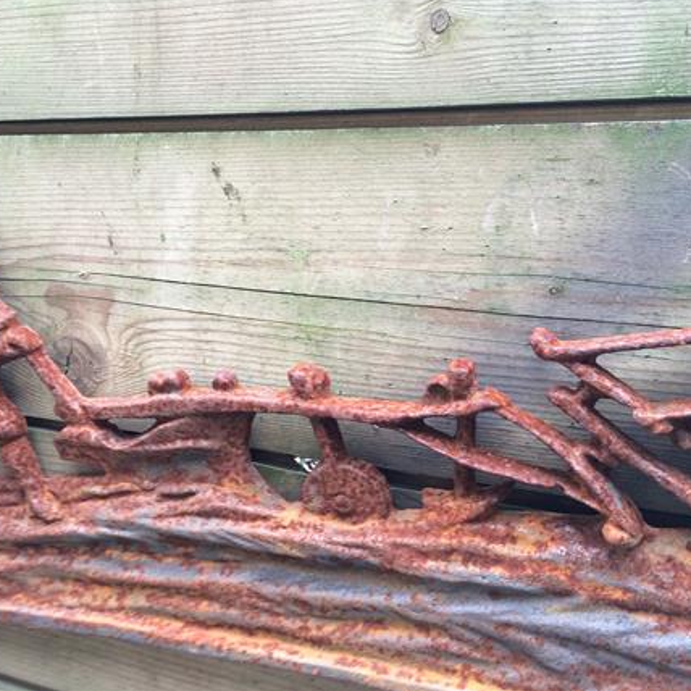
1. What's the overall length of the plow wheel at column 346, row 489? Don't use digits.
Four centimetres.
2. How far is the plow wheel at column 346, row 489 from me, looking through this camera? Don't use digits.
Fifty-nine centimetres.
